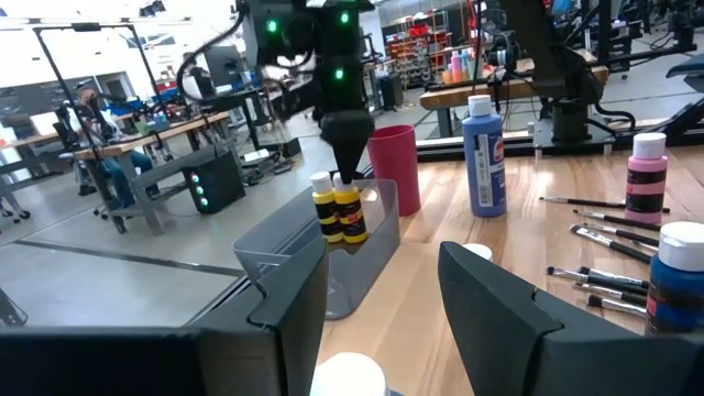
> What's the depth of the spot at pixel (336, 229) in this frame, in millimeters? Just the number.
461
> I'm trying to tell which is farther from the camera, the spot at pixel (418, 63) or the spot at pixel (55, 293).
spot at pixel (418, 63)
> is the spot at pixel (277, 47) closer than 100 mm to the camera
No.
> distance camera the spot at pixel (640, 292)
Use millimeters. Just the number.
309
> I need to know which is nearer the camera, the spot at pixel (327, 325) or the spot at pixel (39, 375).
spot at pixel (39, 375)
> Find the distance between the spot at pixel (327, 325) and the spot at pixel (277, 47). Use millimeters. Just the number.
287
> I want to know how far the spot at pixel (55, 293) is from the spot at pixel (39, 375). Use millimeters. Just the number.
3318
